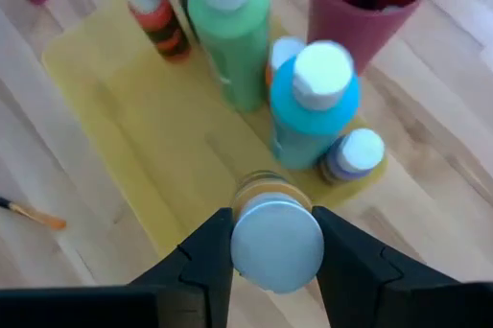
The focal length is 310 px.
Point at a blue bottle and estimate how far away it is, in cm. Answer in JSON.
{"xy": [315, 96], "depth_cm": 14.9}
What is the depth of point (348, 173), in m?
0.22
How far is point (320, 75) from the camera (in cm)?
14.6
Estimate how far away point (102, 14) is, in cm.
34.4
